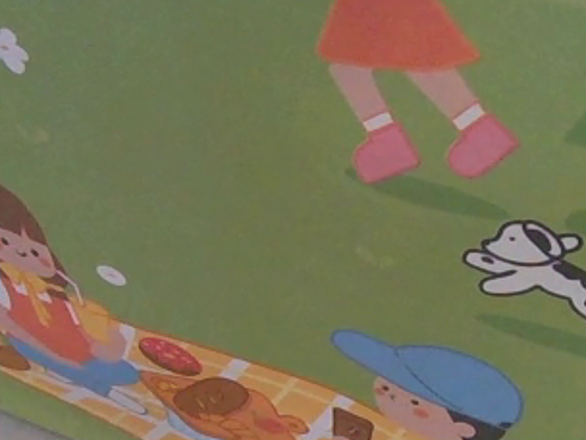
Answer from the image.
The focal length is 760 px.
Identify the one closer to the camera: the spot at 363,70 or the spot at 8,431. The spot at 363,70
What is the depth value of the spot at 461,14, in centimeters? Around 8.9 centimetres
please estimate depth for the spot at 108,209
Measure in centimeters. Around 14.3 centimetres
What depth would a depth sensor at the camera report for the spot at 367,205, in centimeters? Around 11.4 centimetres
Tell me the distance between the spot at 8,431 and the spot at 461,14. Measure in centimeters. Around 19.9 centimetres
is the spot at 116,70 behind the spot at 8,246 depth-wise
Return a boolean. False
